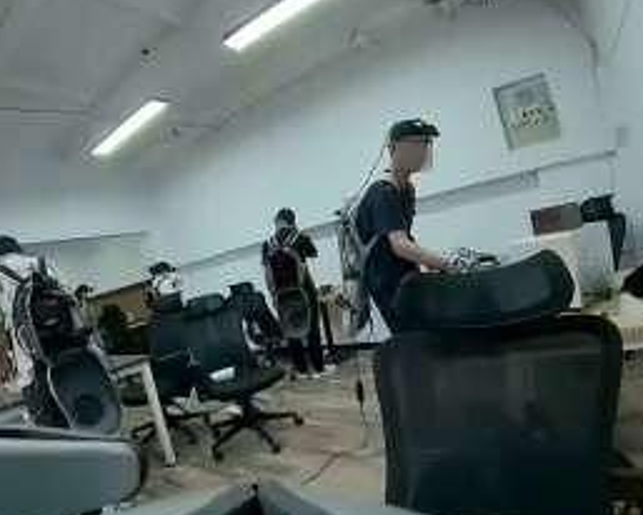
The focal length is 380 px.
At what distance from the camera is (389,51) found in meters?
3.463

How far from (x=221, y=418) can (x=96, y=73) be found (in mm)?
3425

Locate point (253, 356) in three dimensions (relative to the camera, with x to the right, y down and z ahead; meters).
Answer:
(-0.495, 0.736, 2.709)

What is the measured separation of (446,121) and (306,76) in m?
1.551

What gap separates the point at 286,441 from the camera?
2.200 metres

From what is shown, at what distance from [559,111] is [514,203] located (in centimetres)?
84.5

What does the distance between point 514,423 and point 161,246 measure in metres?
5.282

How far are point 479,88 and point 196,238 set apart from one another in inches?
144.41

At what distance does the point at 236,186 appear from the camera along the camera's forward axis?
4.437m

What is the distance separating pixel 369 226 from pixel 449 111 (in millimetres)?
2022

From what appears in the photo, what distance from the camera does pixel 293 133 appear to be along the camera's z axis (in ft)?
13.115

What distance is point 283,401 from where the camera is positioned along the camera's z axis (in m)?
2.883

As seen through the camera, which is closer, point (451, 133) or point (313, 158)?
point (451, 133)

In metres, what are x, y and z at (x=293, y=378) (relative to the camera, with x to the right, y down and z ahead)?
(-0.243, 1.139, 3.424)

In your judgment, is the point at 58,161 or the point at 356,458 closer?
the point at 356,458

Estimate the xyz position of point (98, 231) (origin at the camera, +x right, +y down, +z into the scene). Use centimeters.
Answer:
(-294.4, -40.7, 450.9)

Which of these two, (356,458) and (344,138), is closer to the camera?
(356,458)

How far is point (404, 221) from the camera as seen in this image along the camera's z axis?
5.997 ft

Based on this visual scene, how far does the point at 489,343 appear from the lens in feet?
2.572

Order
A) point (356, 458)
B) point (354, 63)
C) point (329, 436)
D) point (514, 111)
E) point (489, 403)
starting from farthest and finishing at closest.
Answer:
point (354, 63) → point (514, 111) → point (329, 436) → point (356, 458) → point (489, 403)

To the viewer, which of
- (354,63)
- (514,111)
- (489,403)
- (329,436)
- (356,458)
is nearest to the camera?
(489,403)

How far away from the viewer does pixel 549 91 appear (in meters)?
2.871

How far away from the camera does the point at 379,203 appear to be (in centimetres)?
182.4
